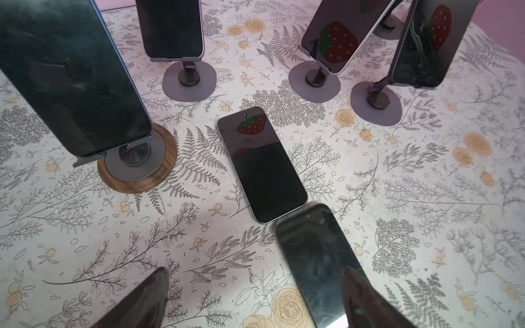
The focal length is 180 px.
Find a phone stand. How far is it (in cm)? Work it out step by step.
Location: (190, 76)
Endpoints: (163, 79), (216, 79)
Size in the image = 216 - 163 = 53 px
Physical size ~ 8.2 cm
Distance from the camera = focal length * physical size / size in the image = 180 * 8.2 / 53 = 27.8 cm
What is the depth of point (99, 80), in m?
0.147
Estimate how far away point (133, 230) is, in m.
0.207
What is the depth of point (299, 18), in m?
0.370
